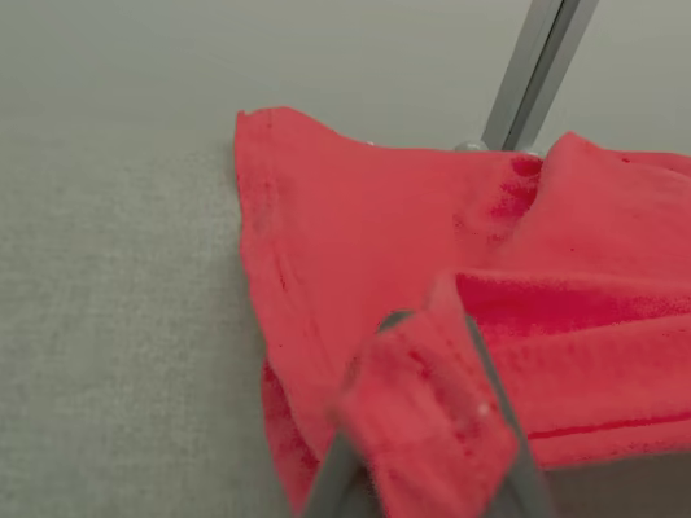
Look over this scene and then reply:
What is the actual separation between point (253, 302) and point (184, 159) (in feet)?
0.39

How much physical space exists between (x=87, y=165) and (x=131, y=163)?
0.057 ft

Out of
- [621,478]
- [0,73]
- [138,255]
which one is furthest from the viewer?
[0,73]

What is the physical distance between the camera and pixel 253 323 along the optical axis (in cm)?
22.0

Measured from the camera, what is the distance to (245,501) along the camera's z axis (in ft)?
0.55

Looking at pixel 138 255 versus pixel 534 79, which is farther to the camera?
pixel 534 79

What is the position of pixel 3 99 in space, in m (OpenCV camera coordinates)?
(-0.288, -0.137, 0.596)

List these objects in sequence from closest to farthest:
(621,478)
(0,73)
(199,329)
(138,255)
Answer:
(621,478) < (199,329) < (138,255) < (0,73)

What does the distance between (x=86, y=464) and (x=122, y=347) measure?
0.04 meters

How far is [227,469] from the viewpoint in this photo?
17.3 centimetres

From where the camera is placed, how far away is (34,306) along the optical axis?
21.2 cm

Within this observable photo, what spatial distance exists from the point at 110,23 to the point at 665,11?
19.75 inches

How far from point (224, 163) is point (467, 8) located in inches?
13.91

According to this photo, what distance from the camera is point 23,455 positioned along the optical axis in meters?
0.17

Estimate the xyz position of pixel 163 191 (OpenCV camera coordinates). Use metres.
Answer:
(-0.074, -0.029, 0.284)

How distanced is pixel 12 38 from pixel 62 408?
1.583 ft

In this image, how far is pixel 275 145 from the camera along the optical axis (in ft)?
1.03

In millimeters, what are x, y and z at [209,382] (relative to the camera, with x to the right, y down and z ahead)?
(-39, 37, 196)

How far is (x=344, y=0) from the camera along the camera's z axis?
0.56m

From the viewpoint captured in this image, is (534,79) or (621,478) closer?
(621,478)

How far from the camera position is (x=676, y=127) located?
668 millimetres

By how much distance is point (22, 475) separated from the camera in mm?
165

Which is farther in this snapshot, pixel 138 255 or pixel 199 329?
pixel 138 255
